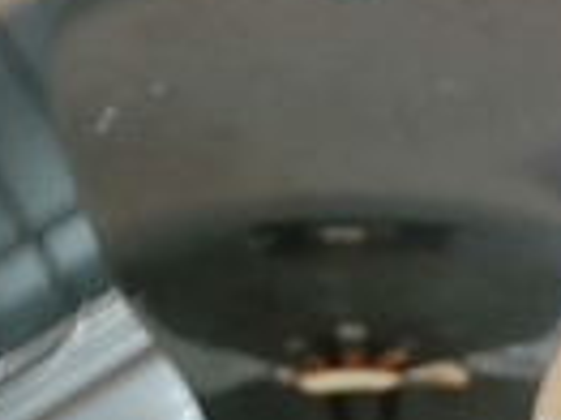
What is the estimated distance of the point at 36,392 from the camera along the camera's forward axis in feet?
0.957

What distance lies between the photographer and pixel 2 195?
260mm

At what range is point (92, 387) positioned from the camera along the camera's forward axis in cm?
30.2

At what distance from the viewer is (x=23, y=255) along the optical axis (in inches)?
10.17
